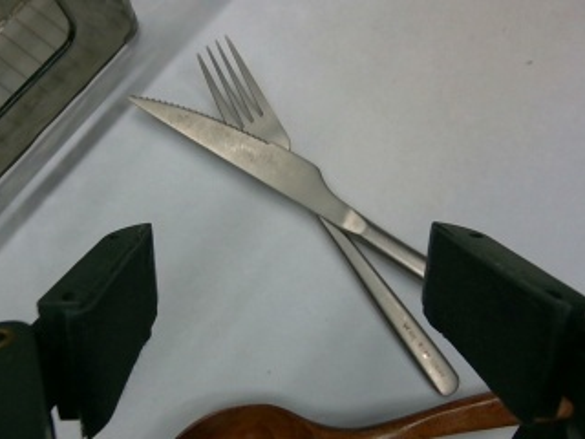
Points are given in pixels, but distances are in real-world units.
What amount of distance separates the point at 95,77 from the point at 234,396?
168 mm

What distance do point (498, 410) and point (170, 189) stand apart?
18.2cm

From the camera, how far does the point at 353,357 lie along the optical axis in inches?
7.30

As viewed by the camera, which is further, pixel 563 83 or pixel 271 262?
pixel 563 83

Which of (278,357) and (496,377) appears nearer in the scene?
(496,377)

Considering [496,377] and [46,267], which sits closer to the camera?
[496,377]

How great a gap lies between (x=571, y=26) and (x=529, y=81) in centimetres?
4.4

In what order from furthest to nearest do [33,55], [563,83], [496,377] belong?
1. [563,83]
2. [33,55]
3. [496,377]

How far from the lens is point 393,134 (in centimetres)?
20.7

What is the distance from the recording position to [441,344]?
193mm

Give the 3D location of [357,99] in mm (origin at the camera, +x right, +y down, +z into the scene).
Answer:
(33, -62, 208)

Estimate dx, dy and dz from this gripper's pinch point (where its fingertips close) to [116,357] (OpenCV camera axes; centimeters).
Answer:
(-3.3, 1.9, -4.2)

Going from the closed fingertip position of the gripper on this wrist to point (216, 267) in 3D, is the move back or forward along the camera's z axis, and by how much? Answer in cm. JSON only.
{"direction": "forward", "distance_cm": 7.1}

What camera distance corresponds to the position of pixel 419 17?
0.725 ft

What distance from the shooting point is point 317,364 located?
0.183m

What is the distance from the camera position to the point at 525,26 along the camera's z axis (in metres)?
0.228

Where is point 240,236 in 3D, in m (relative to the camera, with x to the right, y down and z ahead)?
(-0.025, 0.008, 0.189)

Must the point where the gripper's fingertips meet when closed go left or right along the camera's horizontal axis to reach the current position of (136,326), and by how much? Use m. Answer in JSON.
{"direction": "left", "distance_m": 0.033}

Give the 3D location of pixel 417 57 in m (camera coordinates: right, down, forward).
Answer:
(0.066, -0.086, 0.217)

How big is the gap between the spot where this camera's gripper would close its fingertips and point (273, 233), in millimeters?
78

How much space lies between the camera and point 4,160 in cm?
17.0

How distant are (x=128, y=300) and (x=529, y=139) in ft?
0.712

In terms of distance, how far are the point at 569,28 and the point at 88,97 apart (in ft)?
0.857

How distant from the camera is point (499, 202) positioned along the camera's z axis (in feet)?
0.684

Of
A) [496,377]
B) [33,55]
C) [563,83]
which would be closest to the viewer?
[496,377]

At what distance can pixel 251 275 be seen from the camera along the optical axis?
0.611 ft

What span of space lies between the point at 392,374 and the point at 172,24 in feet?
0.673
